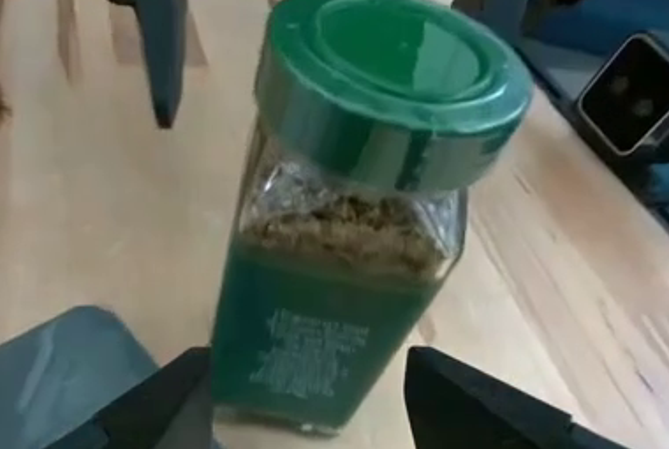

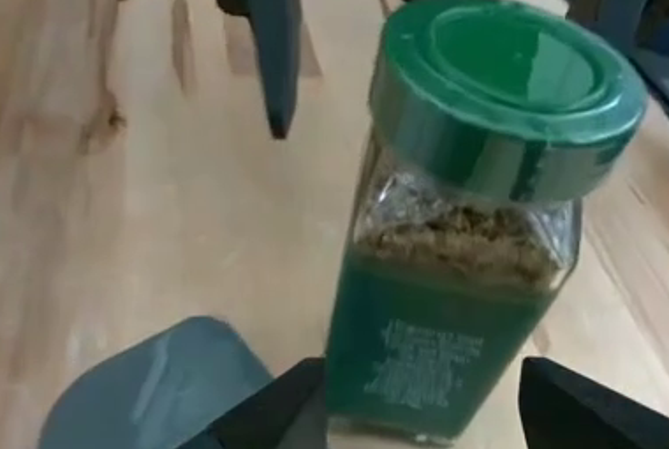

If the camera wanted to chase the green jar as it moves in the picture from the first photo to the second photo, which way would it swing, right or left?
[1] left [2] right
[2]
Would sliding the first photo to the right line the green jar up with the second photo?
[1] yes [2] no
[1]
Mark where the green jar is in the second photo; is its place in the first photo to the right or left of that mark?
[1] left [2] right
[1]
